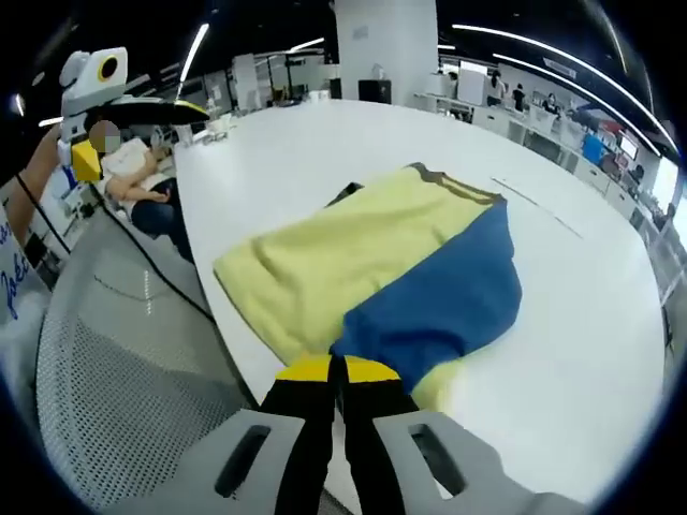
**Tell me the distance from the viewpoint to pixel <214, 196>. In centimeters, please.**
42

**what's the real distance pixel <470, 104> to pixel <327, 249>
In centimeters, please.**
244

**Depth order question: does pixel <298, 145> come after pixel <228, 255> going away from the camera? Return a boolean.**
True

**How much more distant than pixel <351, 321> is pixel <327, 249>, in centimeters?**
7

